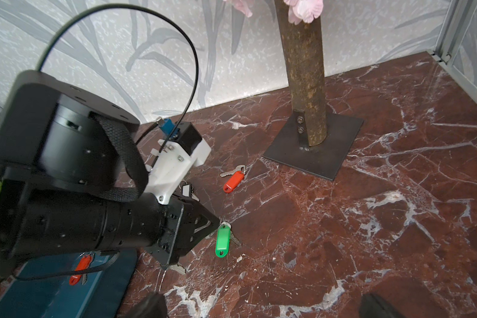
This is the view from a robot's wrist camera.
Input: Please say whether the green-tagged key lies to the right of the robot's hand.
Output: No.
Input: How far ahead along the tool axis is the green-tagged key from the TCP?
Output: 18.9 cm.
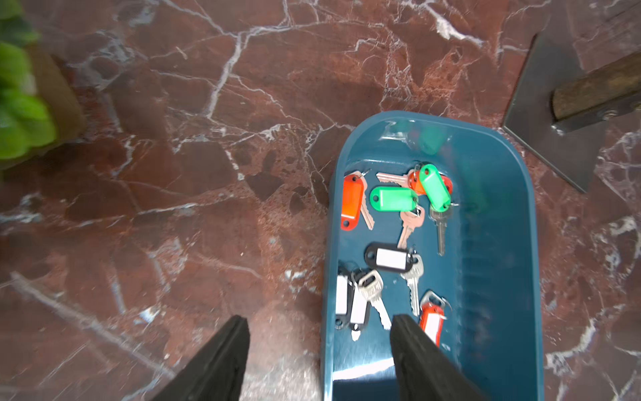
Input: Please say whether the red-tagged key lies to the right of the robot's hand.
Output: Yes.
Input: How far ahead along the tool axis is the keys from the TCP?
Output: 13.1 cm.
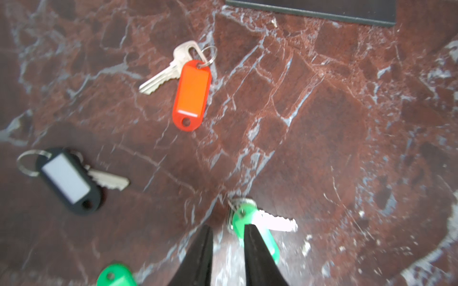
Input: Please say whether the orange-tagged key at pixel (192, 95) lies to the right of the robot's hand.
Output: No.
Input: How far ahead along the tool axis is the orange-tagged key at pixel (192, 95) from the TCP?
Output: 5.6 cm.
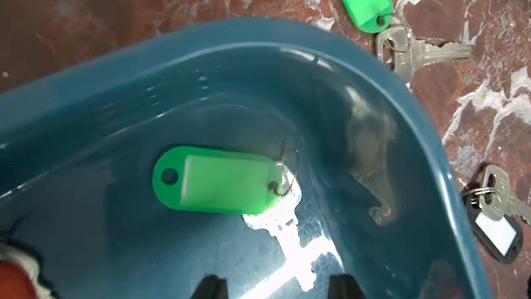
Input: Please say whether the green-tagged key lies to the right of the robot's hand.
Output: No.
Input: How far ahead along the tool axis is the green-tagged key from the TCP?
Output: 3.6 cm.
